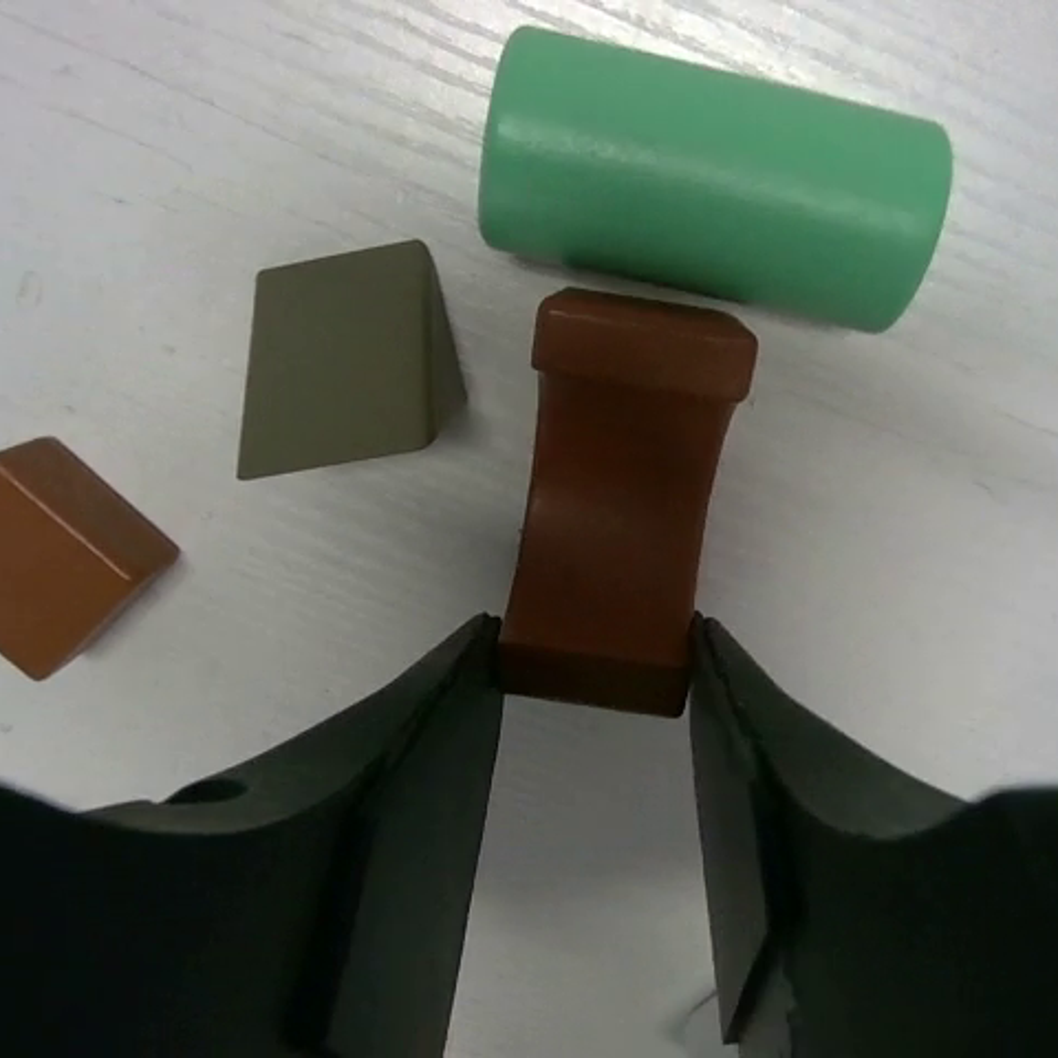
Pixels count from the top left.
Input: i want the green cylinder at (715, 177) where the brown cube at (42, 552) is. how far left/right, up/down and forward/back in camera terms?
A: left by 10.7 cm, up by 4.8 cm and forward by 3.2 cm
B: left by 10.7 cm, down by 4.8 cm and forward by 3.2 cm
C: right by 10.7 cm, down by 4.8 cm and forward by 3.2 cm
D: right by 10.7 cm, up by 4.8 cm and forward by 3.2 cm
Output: B: left by 10.7 cm, down by 4.8 cm and forward by 3.2 cm
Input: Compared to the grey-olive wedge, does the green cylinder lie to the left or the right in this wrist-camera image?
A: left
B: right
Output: B: right
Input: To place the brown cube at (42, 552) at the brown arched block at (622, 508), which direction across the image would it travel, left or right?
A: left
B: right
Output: B: right
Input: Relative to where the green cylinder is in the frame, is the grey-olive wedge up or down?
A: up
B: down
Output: B: down
